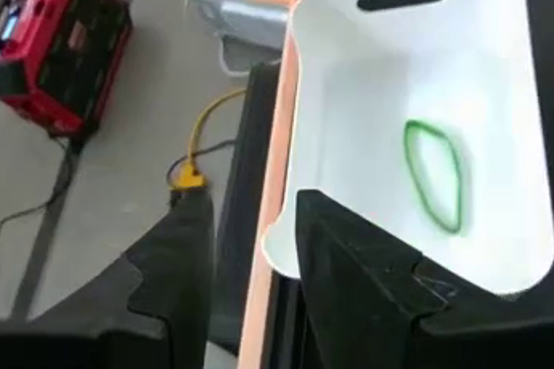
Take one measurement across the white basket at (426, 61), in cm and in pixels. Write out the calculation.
Real span ≈ 14.0 cm
Opposite edges: (295, 110), (540, 131)
Span in the image = √((540 - 295)² + (131 - 110)²) = 246 px
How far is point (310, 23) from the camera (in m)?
0.357
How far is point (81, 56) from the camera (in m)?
1.653
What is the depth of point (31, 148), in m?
1.850
